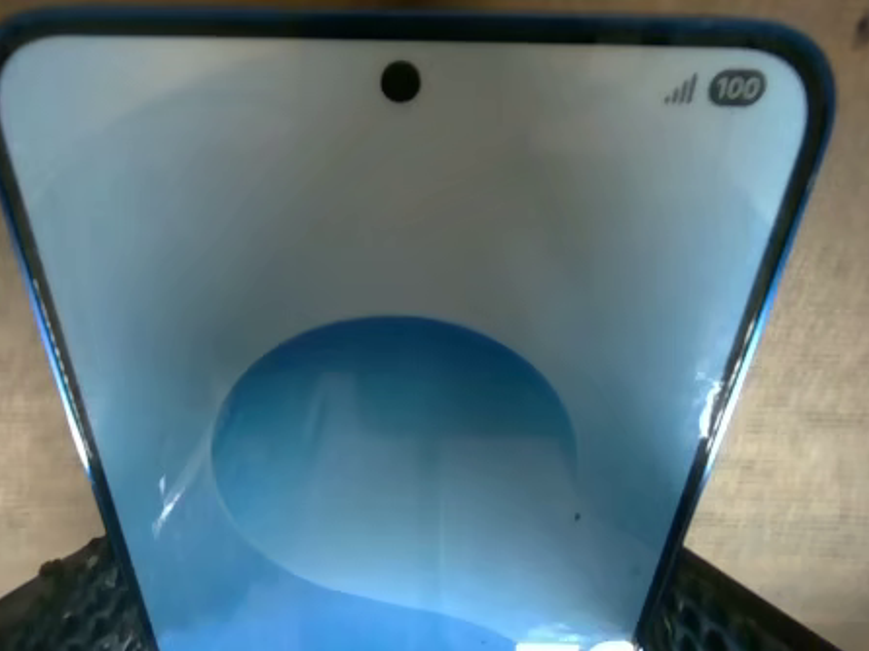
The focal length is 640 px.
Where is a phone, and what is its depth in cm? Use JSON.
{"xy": [400, 232], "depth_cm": 6.2}
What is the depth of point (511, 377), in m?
0.07
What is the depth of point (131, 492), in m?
0.08
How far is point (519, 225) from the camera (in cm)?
6.1
